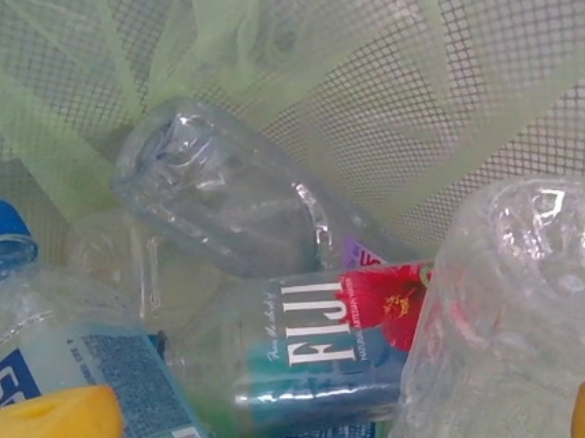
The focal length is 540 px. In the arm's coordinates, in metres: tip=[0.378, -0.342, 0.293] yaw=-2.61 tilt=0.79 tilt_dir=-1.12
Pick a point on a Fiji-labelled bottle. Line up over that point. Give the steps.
Fiji-labelled bottle: pixel (318, 356)
Spot straight below the gripper: (319, 407)
Gap right in the picture ≈ 0.000 m
Gap up in the picture ≈ 0.017 m
Picture right, in the arm's axes = (cos(yaw), sin(yaw)) = (cos(-2.61), sin(-2.61)) = (-0.862, -0.507)
Picture up, in the arm's axes = (-sin(yaw), cos(yaw)) = (0.507, -0.862)
Move = gap right · picture right + gap up · picture up = 0.000 · (-0.862, -0.507) + 0.017 · (0.507, -0.862) = (0.009, -0.015) m
Goal = tip + move = (0.378, -0.342) + (0.009, -0.015) = (0.387, -0.357) m
Length of the move = √(0.009² + (-0.015)²) = 0.017 m
Lined up before moving (within 0.02 m)? 0.017 < 0.02, so yes
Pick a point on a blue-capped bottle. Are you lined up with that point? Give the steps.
Blue-capped bottle: pixel (17, 322)
Spot straight below the gripper: (319, 407)
Gap right in the picture ≈ -0.085 m
Gap up in the picture ≈ 0.022 m
Picture right, in the arm's axes = (cos(yaw), sin(yaw)) = (cos(-2.61), sin(-2.61)) = (-0.862, -0.507)
Picture up, in the arm's axes = (-sin(yaw), cos(yaw)) = (0.507, -0.862)
Move = gap right · picture right + gap up · picture up = -0.085 · (-0.862, -0.507) + 0.022 · (0.507, -0.862) = (0.084, 0.024) m
Goal = tip + move = (0.378, -0.342) + (0.084, 0.024) = (0.462, -0.318) m
Length of the move = √(0.084² + 0.024²) = 0.087 m
Lined up (within 0.02 m)? 0.087 ≥ 0.02, so no
